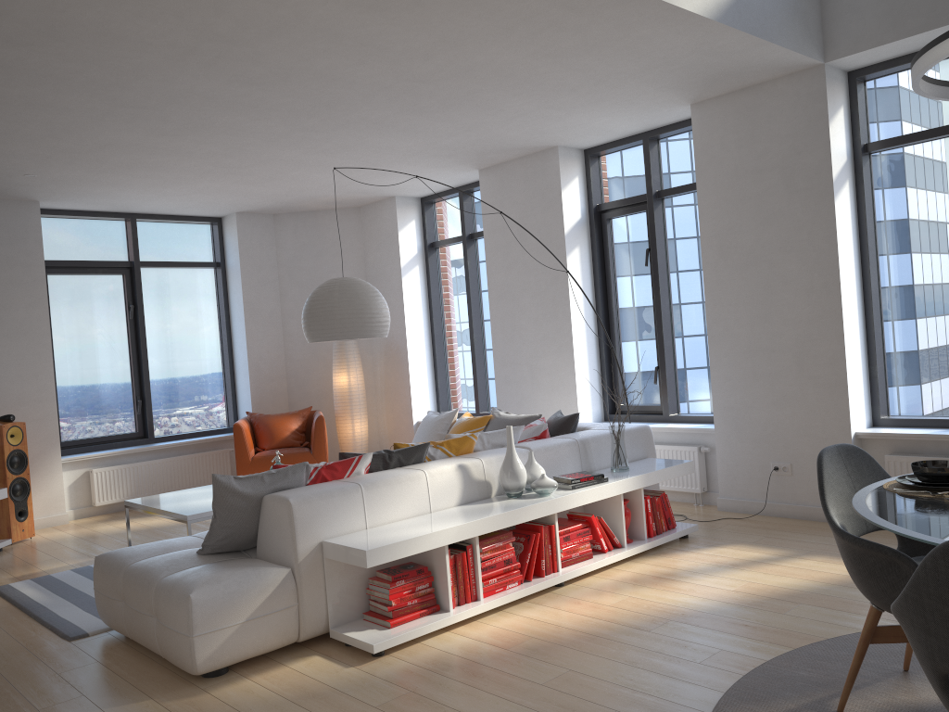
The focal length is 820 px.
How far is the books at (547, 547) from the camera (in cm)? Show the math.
Opposite edges: (546, 523), (546, 575)
Real span ≈ 28.8 cm
Span in the image = 575 − 523 = 52 px
Distance from the camera = focal length × real span / span in the image = 820 × 28.8 / 52 = 454.2 cm
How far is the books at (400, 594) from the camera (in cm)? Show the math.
Opposite edges: (366, 592), (434, 591)
Real span ≈ 33.4 cm
Span in the image = √((434 − 366)² + (592 − 591)²) = 68 px
Distance from the camera = focal length × real span / span in the image = 820 × 33.4 / 68 = 402.8 cm
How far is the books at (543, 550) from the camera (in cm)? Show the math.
Opposite edges: (539, 523), (541, 577)
Real span ≈ 29.7 cm
Span in the image = √((541 − 539)² + (577 − 523)²) = 54 px
Distance from the camera = focal length × real span / span in the image = 820 × 29.7 / 54 = 451.0 cm
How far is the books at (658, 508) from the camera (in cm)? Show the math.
Opposite edges: (654, 489), (659, 534)
Real span ≈ 29.1 cm
Span in the image = √((659 − 654)² + (534 − 489)²) = 45 px
Distance from the camera = focal length × real span / span in the image = 820 × 29.1 / 45 = 530.3 cm
